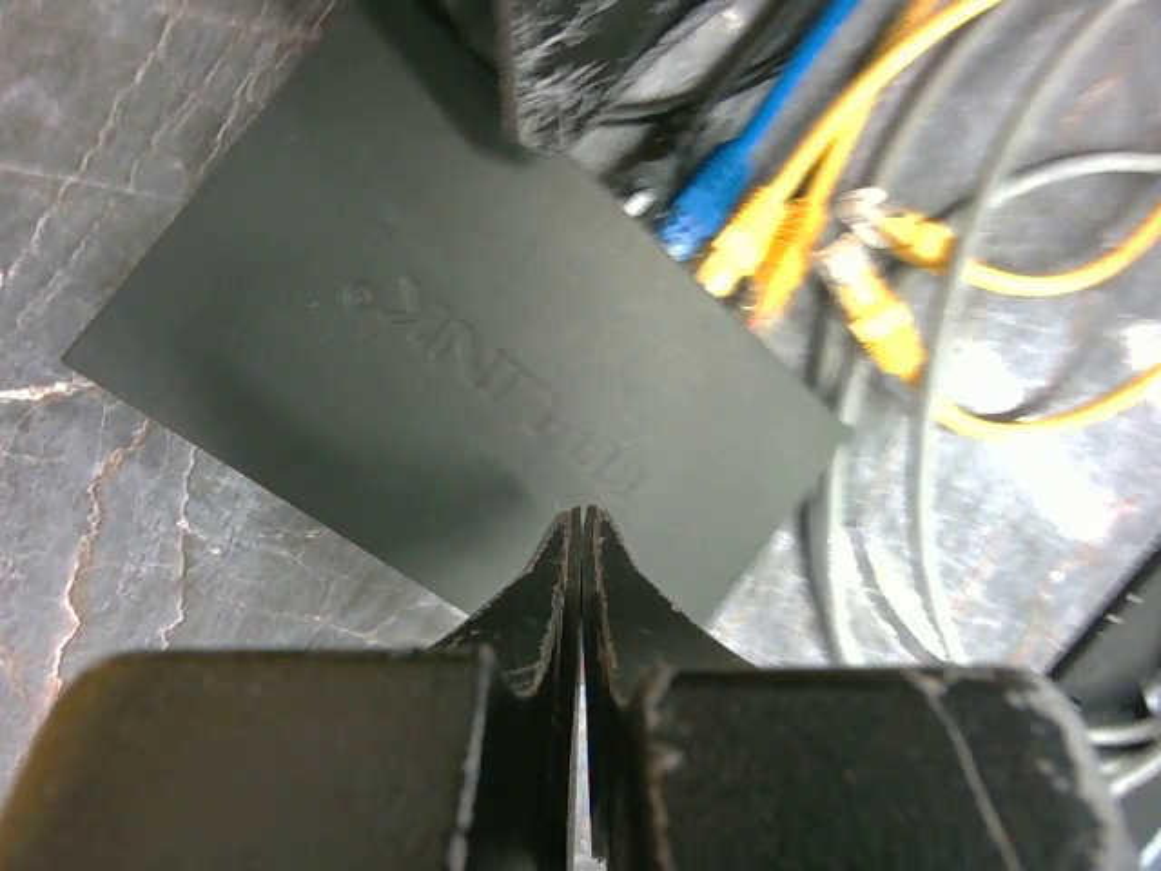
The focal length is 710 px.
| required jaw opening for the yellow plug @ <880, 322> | 1.5 cm |
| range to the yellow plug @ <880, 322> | 19.2 cm |
